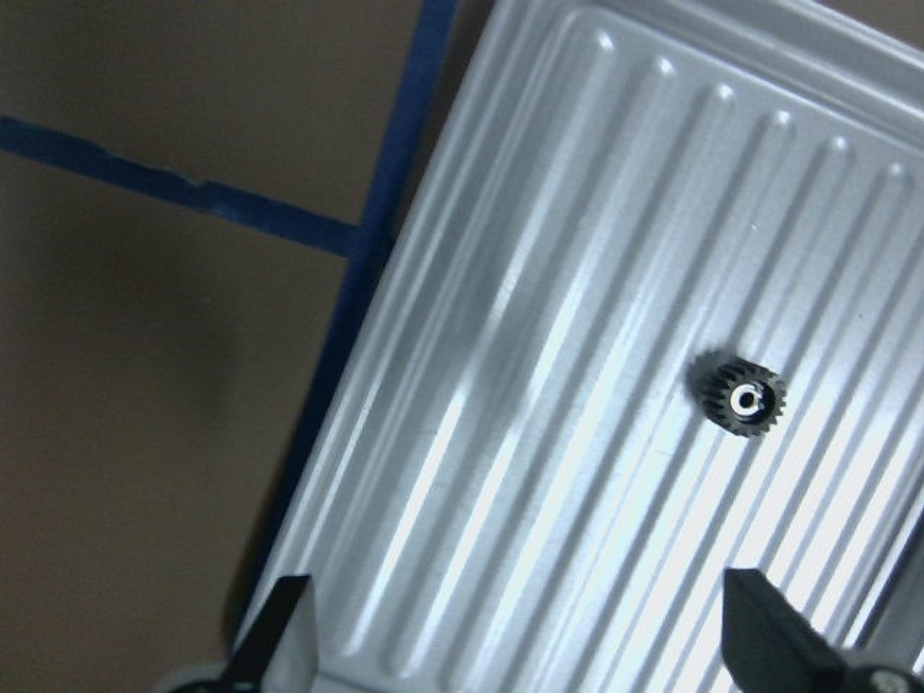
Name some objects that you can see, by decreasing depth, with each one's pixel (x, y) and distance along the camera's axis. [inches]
- silver metal tray: [646, 322], 8.0 in
- small black gear: [739, 396], 7.8 in

